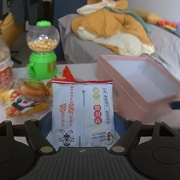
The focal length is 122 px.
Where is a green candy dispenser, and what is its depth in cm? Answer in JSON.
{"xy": [42, 52], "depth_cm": 28.2}
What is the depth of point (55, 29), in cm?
27.9
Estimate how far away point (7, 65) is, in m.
0.228
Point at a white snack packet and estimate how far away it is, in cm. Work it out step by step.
Location: (82, 114)
Endpoints: (51, 115), (113, 115)
Apparent span = 113 − 51 = 62 px
Real span ≈ 6.8 cm
Depth = focal length × real span ÷ apparent span = 122 × 6.8 ÷ 62 = 13.4 cm
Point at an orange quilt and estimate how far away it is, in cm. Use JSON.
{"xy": [113, 33], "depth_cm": 83.6}
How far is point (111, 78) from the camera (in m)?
0.270
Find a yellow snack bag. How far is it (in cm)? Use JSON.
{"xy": [22, 104], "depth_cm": 19.2}
